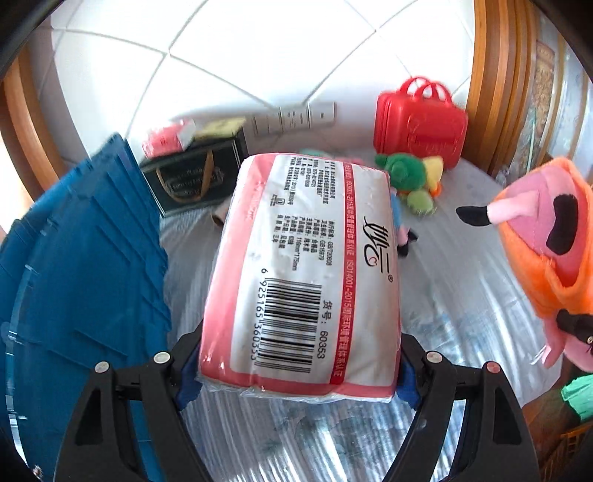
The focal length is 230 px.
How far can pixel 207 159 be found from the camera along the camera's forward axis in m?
0.470

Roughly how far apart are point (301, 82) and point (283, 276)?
26.23 inches

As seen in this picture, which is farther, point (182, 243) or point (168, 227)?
point (168, 227)

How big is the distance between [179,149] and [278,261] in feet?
1.628

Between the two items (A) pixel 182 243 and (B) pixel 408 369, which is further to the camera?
(A) pixel 182 243

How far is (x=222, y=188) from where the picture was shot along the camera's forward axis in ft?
1.788

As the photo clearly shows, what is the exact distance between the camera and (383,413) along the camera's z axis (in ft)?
0.855

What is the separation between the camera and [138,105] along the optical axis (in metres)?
0.422

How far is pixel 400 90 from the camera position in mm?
489

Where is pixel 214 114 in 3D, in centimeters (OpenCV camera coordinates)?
(-23.0, -38.7, 53.3)

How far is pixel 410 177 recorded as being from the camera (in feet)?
1.565

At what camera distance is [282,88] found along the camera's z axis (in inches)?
20.78

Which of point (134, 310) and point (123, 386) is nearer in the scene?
point (123, 386)

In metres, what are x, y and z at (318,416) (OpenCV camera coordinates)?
(0.034, 0.243, 0.270)

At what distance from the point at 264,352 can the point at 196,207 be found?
586 mm

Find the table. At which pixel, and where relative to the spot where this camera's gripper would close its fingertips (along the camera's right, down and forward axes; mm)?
(463, 282), offset (350, 30, 247)

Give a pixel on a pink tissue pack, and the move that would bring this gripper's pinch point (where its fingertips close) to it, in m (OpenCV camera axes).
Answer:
[302, 274], offset (0.003, -0.027, -0.052)

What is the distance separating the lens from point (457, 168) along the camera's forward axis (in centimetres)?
63.7

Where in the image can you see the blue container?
(85, 282)

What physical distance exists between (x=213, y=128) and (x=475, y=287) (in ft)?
2.298
